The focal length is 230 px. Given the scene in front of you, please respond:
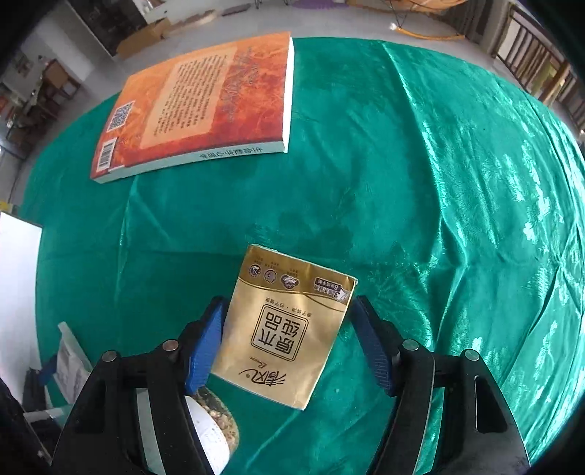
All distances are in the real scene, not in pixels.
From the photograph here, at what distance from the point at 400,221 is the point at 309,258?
5.5 cm

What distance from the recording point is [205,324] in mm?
86

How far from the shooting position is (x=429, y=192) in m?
0.116

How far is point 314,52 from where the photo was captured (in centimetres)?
15.9

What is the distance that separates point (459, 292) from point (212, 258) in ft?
0.477

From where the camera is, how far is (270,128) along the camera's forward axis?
0.392 ft

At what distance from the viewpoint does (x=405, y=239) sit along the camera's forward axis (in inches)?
4.42

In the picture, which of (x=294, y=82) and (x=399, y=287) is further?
(x=294, y=82)

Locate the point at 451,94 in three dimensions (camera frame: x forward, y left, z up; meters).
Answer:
(0.130, -0.147, 0.133)

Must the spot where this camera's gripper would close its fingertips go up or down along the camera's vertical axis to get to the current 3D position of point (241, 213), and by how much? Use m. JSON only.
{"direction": "up", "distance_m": 0.053}

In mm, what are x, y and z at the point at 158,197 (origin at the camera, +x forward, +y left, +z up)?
(143, 96, 33)

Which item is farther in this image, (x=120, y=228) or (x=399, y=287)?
(x=120, y=228)

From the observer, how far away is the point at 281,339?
91mm

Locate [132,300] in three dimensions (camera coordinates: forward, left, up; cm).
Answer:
(12.9, 11.2, -4.2)

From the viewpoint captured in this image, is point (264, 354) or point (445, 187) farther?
point (445, 187)

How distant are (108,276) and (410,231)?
0.218 m

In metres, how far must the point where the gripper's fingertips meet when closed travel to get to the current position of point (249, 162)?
0.092

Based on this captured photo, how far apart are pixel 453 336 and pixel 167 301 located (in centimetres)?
17.4

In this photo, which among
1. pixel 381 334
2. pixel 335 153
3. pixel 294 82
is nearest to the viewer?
pixel 381 334

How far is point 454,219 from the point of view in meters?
0.109

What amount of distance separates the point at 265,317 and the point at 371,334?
0.150 feet

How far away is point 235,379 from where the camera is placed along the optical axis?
8.9cm

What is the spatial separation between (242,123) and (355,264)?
0.106m

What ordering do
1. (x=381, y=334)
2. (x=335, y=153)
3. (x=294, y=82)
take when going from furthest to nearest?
(x=294, y=82) > (x=335, y=153) > (x=381, y=334)

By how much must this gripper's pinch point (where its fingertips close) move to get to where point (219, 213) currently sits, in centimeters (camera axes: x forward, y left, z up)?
(0.3, 4.4, 5.4)

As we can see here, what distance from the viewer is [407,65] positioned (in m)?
0.141

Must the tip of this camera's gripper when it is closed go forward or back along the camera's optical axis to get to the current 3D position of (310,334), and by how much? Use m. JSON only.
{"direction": "back", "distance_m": 0.040}
